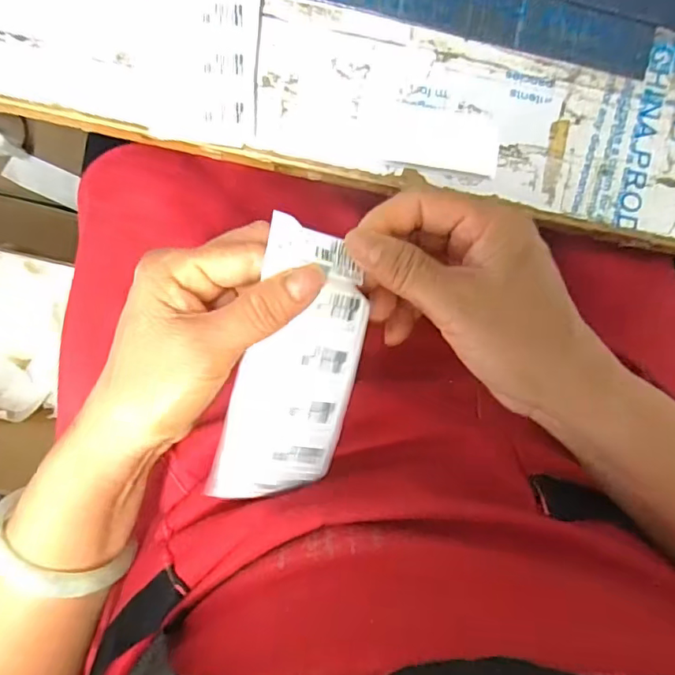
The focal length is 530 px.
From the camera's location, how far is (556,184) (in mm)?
316

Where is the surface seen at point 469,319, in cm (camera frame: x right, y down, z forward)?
(5.6, -0.8, 22.6)

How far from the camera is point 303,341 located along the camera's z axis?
24.6 centimetres

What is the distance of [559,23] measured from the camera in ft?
1.026

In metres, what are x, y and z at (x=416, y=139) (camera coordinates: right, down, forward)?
(0.046, -0.115, 0.310)

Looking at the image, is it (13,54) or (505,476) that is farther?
(13,54)

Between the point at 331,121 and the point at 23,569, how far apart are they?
275 millimetres

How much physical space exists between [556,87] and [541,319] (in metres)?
0.175

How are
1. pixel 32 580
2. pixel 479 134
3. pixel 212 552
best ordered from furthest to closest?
pixel 479 134, pixel 212 552, pixel 32 580

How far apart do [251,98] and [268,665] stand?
0.906ft

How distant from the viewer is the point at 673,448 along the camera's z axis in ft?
0.765

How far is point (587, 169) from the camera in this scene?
12.48 inches

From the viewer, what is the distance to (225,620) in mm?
244

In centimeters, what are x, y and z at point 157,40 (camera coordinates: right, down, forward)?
(-9.9, -16.4, 29.4)

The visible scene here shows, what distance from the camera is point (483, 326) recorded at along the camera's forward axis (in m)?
0.225

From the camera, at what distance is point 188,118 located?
29.3 cm

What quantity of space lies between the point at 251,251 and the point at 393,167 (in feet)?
0.383

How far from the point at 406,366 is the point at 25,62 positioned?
0.916 ft

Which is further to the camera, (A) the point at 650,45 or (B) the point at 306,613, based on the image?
(A) the point at 650,45

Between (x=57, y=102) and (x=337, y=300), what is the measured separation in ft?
0.671

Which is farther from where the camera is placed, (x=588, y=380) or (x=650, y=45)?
(x=650, y=45)

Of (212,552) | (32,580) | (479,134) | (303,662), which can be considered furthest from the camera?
(479,134)

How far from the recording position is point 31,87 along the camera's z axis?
0.979ft
